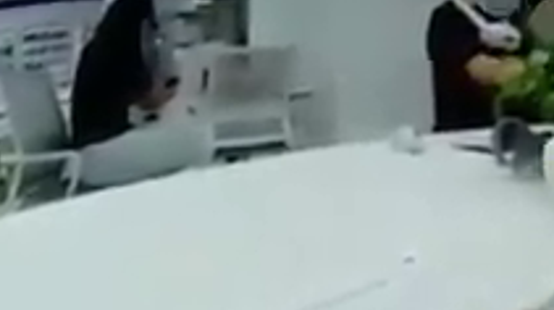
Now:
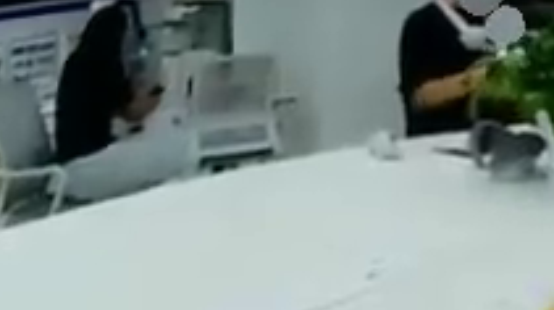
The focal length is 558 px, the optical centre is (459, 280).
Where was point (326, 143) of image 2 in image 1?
[345, 136]
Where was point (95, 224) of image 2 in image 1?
[113, 210]
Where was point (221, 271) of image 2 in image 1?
[256, 254]
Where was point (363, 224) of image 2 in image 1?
[391, 214]
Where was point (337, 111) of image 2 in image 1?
[355, 105]
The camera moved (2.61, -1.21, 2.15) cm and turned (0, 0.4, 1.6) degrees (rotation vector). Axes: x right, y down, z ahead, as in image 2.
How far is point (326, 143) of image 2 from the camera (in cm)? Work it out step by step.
Same point in image 1: (345, 136)
Lens distortion: too large to triangulate
Depth: about 328.2 cm
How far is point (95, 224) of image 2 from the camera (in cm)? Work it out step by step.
Same point in image 1: (113, 210)
Lens distortion: too large to triangulate
Depth: about 68.6 cm
